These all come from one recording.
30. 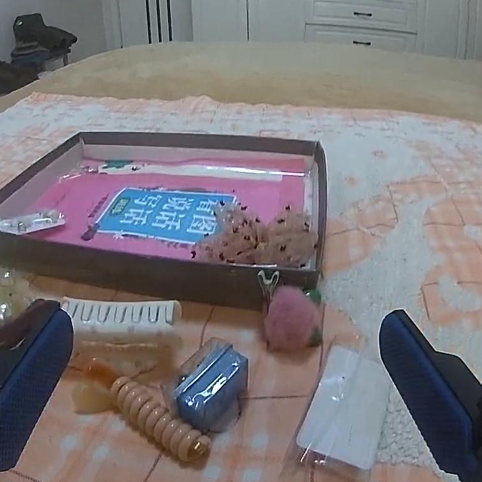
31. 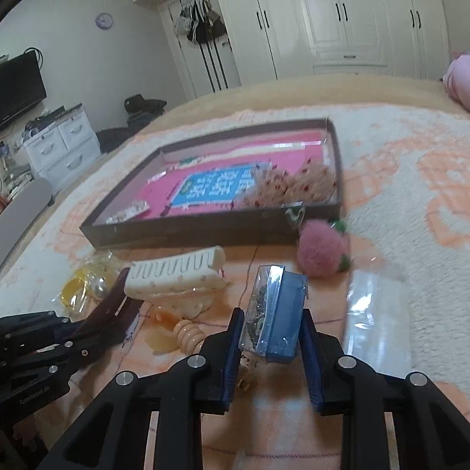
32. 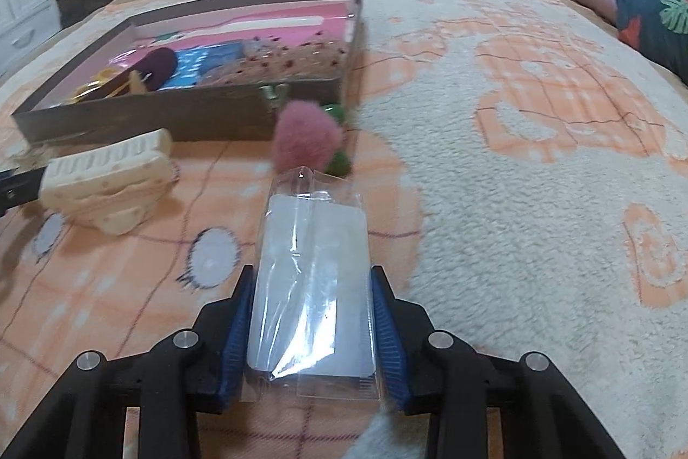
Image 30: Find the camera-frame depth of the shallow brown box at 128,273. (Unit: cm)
26.6
